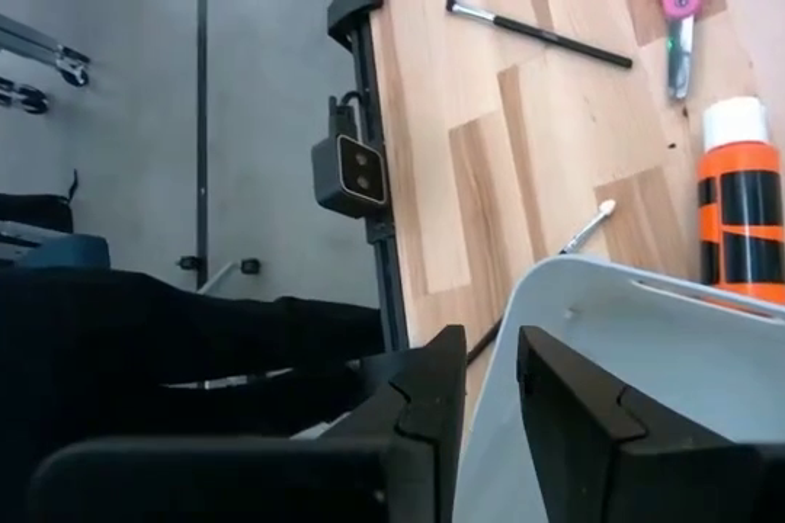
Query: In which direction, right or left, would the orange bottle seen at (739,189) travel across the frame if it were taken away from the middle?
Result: Right.
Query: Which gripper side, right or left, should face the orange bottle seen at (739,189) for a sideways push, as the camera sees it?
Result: Right.
